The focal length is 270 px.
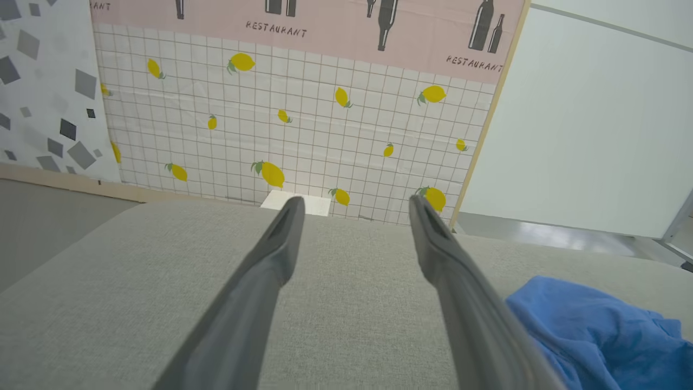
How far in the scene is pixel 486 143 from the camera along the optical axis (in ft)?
3.33

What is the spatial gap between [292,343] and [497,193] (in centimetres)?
112.3

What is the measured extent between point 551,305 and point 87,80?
1.24 meters

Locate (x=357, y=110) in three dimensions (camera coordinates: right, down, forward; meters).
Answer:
(0.041, -0.234, 0.830)

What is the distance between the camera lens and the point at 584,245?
116.9 cm

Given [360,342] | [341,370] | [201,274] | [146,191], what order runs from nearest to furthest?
[341,370] → [360,342] → [201,274] → [146,191]

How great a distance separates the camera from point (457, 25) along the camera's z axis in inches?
28.79

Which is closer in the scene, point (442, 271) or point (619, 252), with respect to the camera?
point (442, 271)

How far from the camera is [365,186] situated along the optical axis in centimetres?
93.5

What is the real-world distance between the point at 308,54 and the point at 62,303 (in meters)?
0.75

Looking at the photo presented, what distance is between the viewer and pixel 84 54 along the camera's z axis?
772 millimetres

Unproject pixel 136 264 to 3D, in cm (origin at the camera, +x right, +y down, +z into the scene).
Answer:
(-23.6, 9.1, 29.3)

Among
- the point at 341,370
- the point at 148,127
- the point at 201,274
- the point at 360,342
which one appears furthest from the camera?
the point at 148,127

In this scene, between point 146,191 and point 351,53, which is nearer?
point 351,53

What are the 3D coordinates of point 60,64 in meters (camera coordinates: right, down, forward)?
(-0.894, -0.379, 0.784)

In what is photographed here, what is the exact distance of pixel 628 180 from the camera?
41.53 inches

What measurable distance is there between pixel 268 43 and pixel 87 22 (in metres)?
0.54

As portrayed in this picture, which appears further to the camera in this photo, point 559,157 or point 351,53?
point 559,157

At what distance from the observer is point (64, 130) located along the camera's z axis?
2.886 feet

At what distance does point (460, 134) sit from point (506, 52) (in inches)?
10.22

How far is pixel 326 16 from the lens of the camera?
2.396ft

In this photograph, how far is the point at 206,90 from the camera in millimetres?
818

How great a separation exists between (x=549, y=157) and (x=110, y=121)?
162.0 cm
